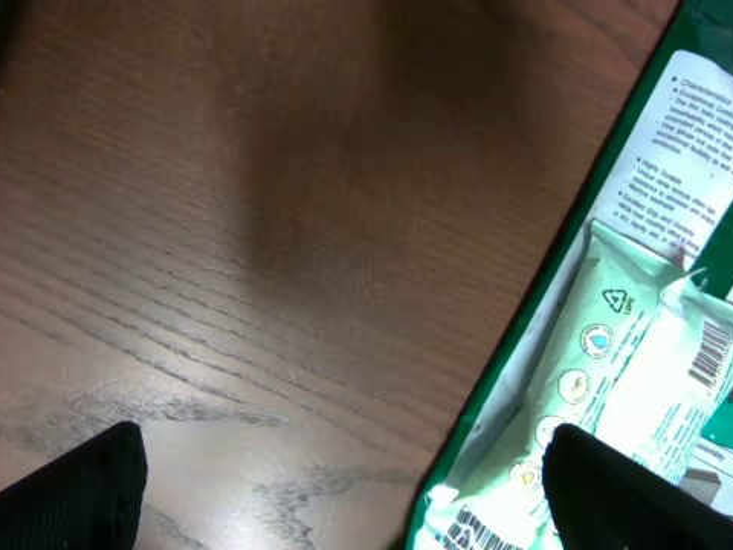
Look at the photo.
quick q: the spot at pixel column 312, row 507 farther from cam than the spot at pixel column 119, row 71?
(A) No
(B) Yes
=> B
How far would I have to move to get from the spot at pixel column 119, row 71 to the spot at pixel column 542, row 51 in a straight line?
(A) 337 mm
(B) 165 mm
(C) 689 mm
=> B
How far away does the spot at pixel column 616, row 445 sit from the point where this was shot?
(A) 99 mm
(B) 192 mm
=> B
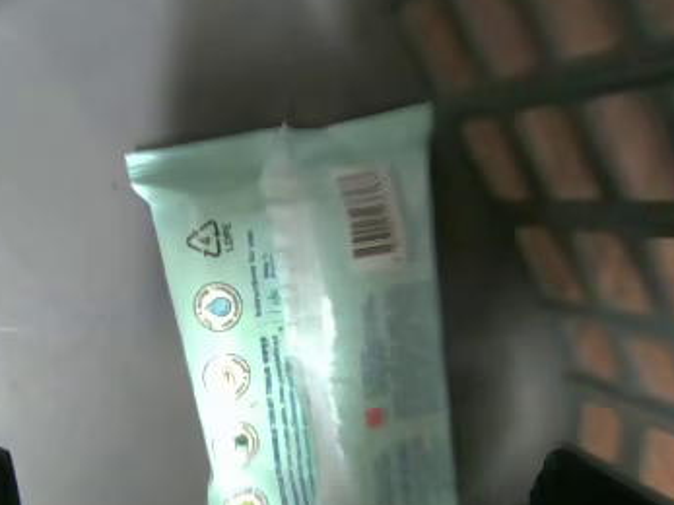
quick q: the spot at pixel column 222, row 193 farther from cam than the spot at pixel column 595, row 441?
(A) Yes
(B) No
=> B
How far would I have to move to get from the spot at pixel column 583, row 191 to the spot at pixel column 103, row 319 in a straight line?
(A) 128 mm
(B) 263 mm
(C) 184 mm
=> A
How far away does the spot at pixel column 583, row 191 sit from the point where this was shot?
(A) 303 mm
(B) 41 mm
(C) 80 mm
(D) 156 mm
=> D
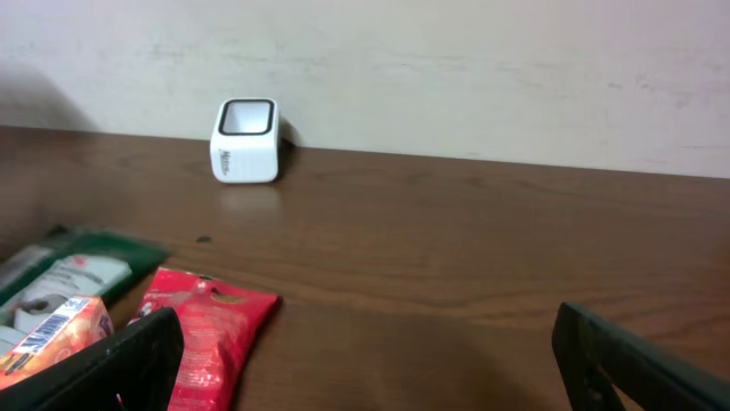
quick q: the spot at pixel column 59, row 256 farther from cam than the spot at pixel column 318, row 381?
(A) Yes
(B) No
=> A
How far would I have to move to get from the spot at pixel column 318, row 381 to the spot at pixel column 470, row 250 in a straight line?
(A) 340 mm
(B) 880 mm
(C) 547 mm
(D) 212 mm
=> D
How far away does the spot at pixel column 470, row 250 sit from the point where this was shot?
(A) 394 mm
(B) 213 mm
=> A
